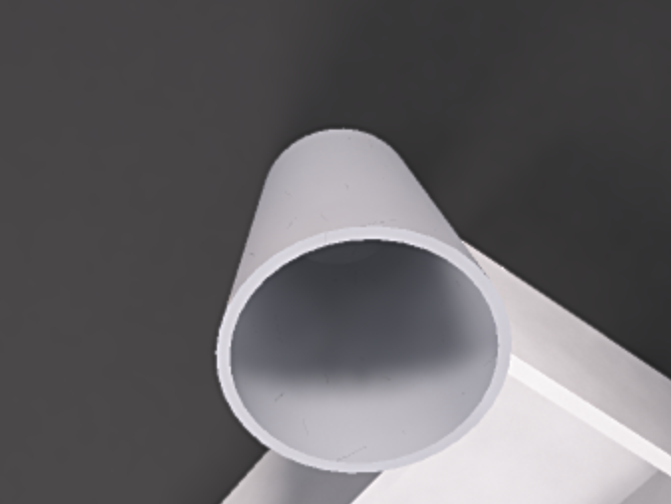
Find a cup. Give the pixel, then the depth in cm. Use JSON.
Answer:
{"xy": [357, 315], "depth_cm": 27.0}

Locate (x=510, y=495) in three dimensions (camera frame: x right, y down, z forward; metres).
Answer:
(0.064, 0.090, 0.342)

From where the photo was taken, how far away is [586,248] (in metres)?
0.300

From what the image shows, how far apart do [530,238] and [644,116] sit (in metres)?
0.049

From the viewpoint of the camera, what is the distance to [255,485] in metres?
0.323

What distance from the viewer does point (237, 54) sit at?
26.4 centimetres

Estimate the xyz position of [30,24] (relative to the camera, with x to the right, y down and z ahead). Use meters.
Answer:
(-0.087, -0.065, 0.256)

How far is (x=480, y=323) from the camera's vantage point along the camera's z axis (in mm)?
220

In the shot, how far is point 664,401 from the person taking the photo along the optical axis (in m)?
0.298

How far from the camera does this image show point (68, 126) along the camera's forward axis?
0.885ft

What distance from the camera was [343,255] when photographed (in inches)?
11.46

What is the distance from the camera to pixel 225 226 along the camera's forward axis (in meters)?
0.288
